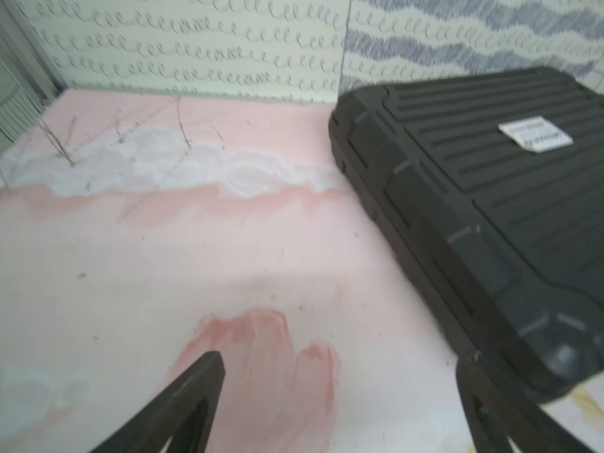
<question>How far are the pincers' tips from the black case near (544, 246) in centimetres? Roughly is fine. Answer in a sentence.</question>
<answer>Right now, the black case is 15 centimeters from the gripper tips.</answer>
